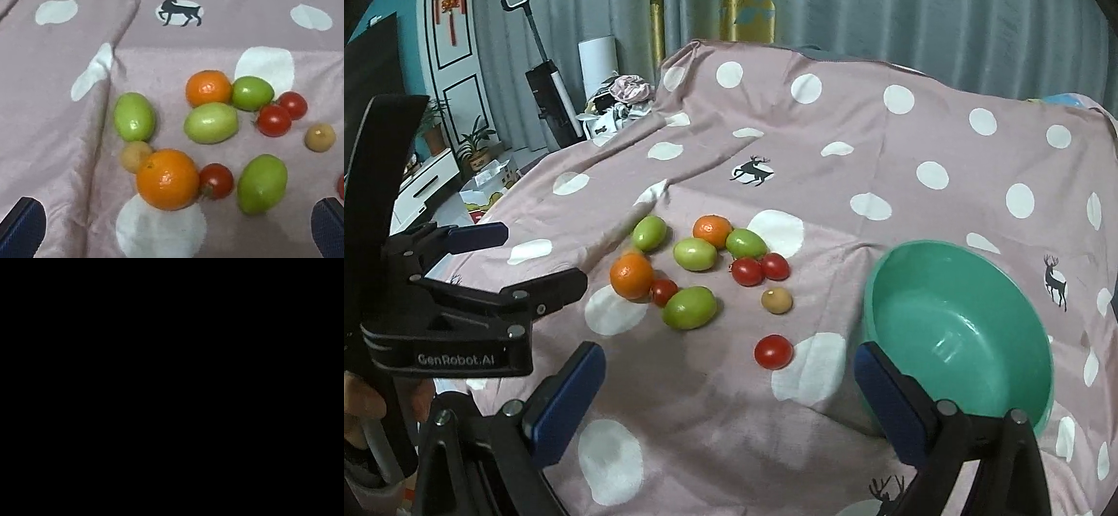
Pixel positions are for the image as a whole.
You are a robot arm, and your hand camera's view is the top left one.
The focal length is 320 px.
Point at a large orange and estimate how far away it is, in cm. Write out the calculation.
Location: (168, 179)
Endpoints: (135, 180), (199, 180)
Size in the image = 199 - 135 = 64 px
Real size ≈ 4.6 cm
Depth = focal length × real size / size in the image = 320 × 4.6 / 64 = 23.0 cm
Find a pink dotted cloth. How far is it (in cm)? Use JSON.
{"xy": [58, 116], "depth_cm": 30.4}
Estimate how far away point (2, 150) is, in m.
0.272
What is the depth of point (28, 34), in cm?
40.6
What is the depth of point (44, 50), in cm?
38.0
